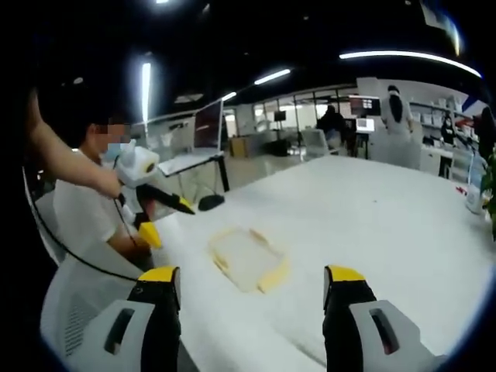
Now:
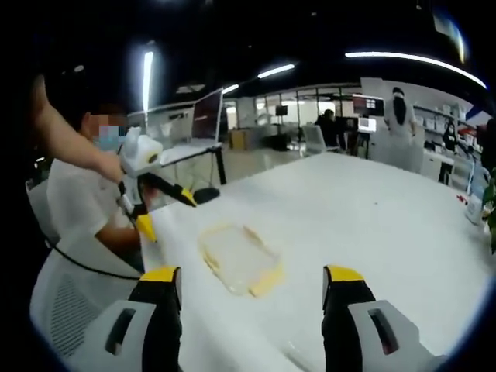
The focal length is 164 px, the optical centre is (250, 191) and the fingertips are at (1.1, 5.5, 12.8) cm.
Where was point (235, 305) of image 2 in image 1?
[244, 301]
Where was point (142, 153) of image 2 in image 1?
[140, 163]
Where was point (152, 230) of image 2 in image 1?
[157, 236]
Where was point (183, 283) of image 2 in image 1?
[182, 283]
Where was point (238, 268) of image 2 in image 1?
[246, 267]
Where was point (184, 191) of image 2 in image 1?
[182, 200]
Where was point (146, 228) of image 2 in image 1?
[151, 234]
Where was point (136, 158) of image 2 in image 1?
[134, 168]
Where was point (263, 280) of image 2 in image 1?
[269, 277]
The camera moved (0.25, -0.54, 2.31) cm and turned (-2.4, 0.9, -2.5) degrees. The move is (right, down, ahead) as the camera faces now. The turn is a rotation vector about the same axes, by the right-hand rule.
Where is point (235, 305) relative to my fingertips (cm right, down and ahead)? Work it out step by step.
In image 1: (244, 301)
Lens distortion: too large to triangulate
Depth ≈ 19.8 cm
Right of the camera ≈ -2.2 cm
Down from the camera ≈ 16.8 cm
From the fingertips = (right, down, depth) - fingertips = (-2.2, 16.8, 19.8) - (1.1, 5.5, 12.8) = (-3.3, 11.3, 7.0) cm
Is that point where the fingertips would close? no
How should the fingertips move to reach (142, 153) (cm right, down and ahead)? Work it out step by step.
In image 1: (140, 163)
Lens distortion: too large to triangulate
Depth ≈ 24.2 cm
Right of the camera ≈ -19.3 cm
Down from the camera ≈ -6.9 cm
From the fingertips = (right, down, depth) - fingertips = (-19.3, -6.9, 24.2) - (1.1, 5.5, 12.8) = (-20.4, -12.4, 11.4) cm
Is that point where the fingertips would close? no
